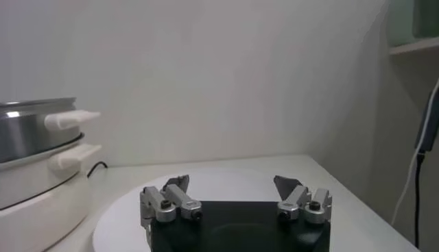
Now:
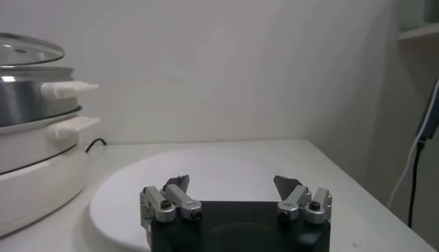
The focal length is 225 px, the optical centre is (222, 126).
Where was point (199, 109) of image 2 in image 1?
[200, 129]
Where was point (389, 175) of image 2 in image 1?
[393, 188]
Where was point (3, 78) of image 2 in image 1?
[8, 114]
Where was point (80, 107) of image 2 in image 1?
[82, 135]
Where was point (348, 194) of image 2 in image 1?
[351, 214]
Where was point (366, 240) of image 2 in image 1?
out of view
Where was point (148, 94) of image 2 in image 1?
[148, 116]
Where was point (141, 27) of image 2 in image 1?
[140, 52]
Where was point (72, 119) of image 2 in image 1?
[74, 148]
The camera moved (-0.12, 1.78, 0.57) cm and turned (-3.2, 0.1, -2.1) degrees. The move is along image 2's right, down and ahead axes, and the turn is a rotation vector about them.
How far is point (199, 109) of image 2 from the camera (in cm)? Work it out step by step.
In image 1: (200, 129)
Lens distortion: small
With the camera's turn undone = (200, 129) rotated by (3.2, -0.1, 2.1) degrees = (200, 116)
Shift in y = 116 - 109 = 7 px, too small to triangulate
Estimated depth ≈ 64.2 cm
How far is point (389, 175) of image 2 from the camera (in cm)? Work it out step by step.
In image 1: (393, 188)
Lens distortion: small
With the camera's turn undone = (393, 188) rotated by (3.2, -0.1, 2.1) degrees = (388, 181)
Shift in y = 181 - 175 = 6 px, too small to triangulate
Estimated depth ≈ 68.9 cm
